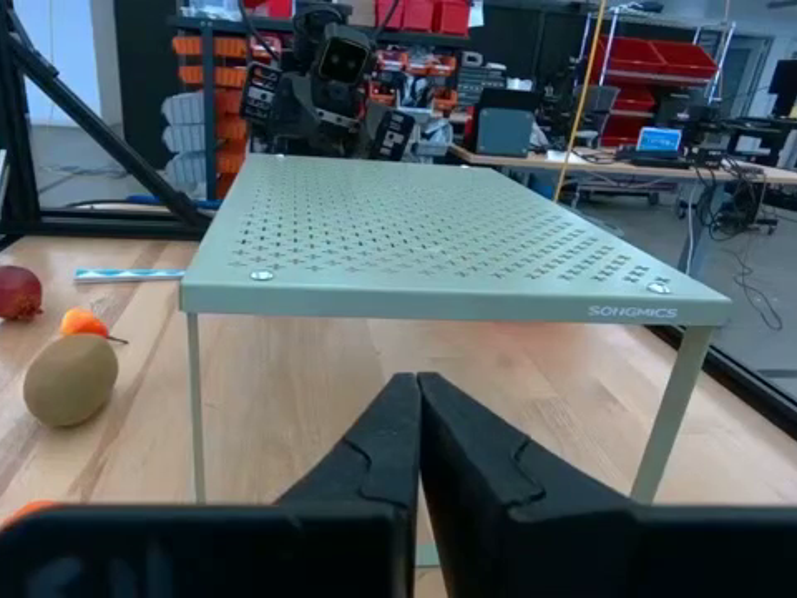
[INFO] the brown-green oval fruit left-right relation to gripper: left
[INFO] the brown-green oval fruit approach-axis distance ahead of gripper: 207 millimetres
